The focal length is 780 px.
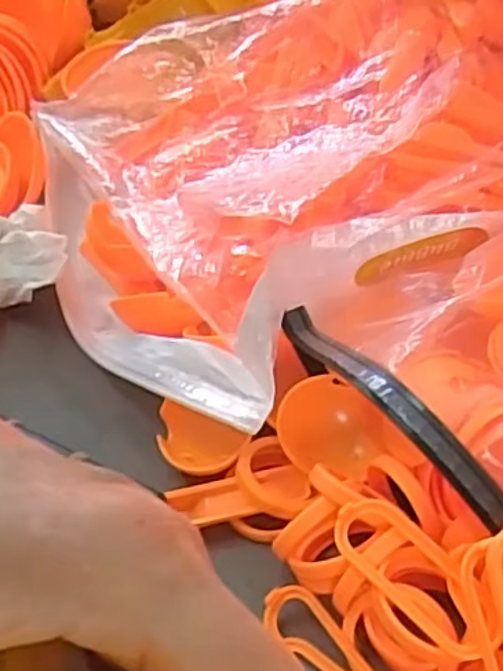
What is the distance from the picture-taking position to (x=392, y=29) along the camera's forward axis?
1.094 ft

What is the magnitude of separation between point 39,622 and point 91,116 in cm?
27.9

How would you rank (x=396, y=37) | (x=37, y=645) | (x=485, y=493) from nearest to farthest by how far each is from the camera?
(x=37, y=645) < (x=485, y=493) < (x=396, y=37)

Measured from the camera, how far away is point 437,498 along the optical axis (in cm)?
23.1

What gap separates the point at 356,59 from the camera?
33.3 cm

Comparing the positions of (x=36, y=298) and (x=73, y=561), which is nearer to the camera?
(x=73, y=561)

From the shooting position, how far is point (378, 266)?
28.3cm

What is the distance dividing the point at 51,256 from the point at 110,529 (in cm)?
22.0

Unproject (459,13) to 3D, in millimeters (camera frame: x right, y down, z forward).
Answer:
(90, -138, 335)

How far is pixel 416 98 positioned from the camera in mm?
298

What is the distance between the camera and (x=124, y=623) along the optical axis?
0.422ft

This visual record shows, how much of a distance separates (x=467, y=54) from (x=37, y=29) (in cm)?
24.3

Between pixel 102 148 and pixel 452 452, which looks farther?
pixel 102 148

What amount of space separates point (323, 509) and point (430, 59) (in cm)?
19.1

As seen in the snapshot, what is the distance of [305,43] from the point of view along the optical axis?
1.124 ft

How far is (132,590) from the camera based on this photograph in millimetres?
130

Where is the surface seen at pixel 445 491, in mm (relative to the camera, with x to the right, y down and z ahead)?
(59, 47, 230)

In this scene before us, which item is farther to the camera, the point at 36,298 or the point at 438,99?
the point at 36,298

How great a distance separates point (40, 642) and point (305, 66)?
27.5cm

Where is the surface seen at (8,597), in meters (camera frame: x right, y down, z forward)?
(-0.039, 0.042, 0.129)

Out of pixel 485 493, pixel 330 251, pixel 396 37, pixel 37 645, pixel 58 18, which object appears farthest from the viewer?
pixel 58 18

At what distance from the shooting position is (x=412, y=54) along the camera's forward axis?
321 millimetres

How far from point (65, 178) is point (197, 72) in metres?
0.09
